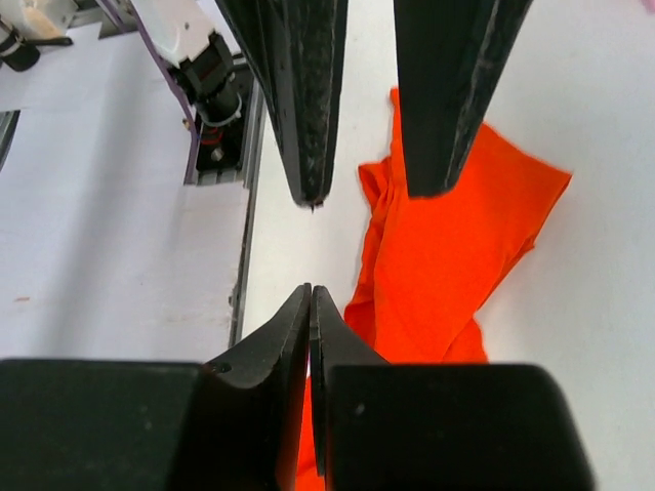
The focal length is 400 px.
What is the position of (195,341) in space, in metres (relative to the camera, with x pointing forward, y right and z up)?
(0.472, -0.156, -0.114)

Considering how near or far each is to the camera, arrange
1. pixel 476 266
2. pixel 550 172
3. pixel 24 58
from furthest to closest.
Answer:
pixel 24 58
pixel 550 172
pixel 476 266

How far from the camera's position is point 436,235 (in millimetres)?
406

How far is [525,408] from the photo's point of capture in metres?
0.032

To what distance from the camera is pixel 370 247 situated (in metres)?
0.452

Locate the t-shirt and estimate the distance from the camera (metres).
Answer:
(461, 245), 0.395 metres

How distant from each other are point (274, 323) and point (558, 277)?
0.392m

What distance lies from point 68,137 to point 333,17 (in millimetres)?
791

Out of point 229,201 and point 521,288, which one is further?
point 229,201

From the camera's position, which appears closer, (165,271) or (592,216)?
(592,216)

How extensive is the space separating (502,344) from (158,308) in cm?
40.5

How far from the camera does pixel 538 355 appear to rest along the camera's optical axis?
383 mm

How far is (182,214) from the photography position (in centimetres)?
55.9

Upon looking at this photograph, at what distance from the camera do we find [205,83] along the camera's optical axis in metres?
0.501

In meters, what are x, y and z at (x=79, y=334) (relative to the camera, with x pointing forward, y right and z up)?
(0.524, -0.328, -0.118)

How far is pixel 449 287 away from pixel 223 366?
0.337 m

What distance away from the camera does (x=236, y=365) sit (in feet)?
0.252

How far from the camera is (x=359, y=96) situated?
1.864 feet
